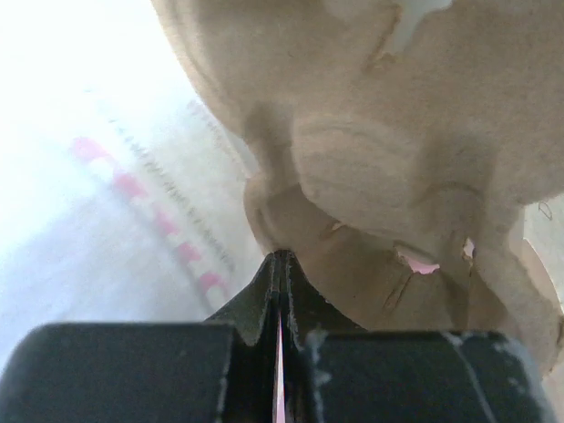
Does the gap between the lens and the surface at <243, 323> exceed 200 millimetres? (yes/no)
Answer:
no
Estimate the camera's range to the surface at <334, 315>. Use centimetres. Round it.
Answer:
8 centimetres
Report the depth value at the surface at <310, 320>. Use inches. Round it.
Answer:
3 inches
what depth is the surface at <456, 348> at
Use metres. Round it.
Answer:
0.03 metres
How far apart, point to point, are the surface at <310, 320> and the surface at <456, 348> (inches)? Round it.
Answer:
2 inches
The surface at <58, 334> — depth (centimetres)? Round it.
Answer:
3 centimetres
